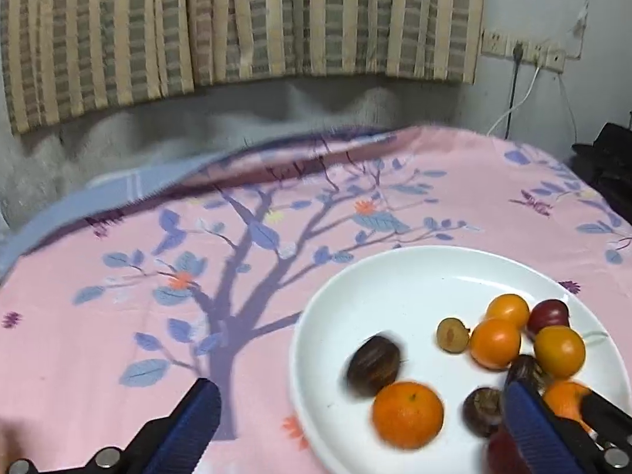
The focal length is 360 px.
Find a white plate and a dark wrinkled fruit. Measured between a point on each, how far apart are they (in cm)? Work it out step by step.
White plate: pixel (404, 291), depth ~ 30.8 cm
Dark wrinkled fruit: pixel (374, 365), depth ~ 21.5 cm
Difference in the image plane ~ 5.1 cm
Depth difference = 30.8 - 21.5 = 9.3 cm
Total distance = sqrt(difference in the image plane**2 + depth difference**2) = sqrt(5.1**2 + 9.3**2) = 10.6 cm
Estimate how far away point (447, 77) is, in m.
0.83
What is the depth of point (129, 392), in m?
0.22
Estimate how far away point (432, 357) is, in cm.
26.4
